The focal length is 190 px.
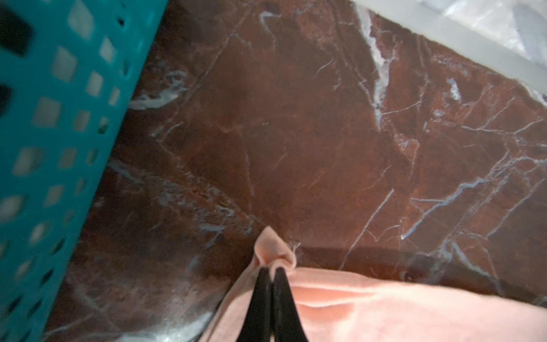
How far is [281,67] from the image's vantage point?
10.2 cm

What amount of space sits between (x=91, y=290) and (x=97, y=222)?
30 millimetres

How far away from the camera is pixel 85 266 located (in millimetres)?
88

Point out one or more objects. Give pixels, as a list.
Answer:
- teal lattice basket (44, 148)

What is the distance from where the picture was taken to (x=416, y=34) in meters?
0.114

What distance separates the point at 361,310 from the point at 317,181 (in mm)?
75

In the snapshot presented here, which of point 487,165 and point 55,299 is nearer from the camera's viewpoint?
point 55,299

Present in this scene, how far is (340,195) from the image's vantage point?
0.355ft

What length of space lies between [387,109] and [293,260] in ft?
0.319

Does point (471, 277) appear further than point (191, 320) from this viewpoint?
Yes

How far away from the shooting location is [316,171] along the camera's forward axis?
0.106 m

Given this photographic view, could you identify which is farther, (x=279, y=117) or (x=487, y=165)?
(x=487, y=165)

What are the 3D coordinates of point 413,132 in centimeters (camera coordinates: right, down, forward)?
(8.5, -2.1, 11.5)

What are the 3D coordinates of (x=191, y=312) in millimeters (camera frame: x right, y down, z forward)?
(-41, 67, 96)

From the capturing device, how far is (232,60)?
0.320 feet

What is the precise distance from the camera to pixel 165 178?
0.306 feet

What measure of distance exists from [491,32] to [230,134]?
205 mm

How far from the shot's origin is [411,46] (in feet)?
0.374
